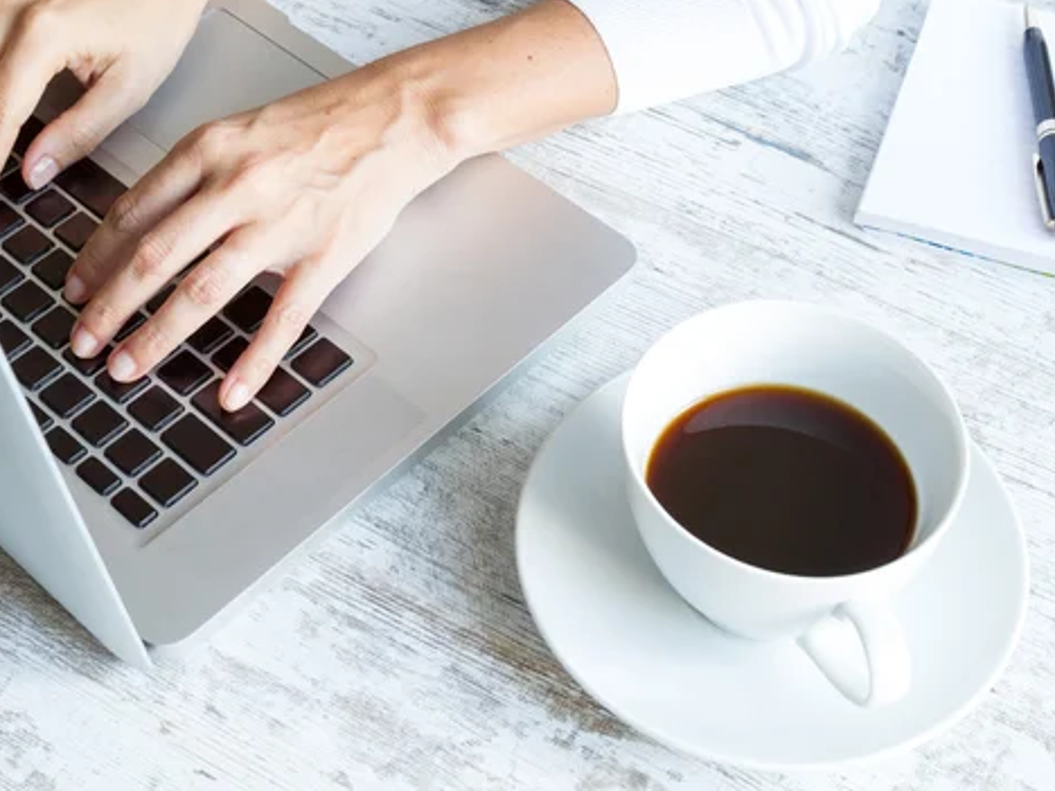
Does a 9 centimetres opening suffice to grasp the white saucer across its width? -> No
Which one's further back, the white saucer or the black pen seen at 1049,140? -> The black pen, I'd say.
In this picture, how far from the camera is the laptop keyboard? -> Depth: 88.7 centimetres.
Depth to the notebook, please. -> The camera is 95.6 centimetres from the notebook.
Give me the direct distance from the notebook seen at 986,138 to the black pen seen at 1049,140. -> Approximately 2.6 centimetres.
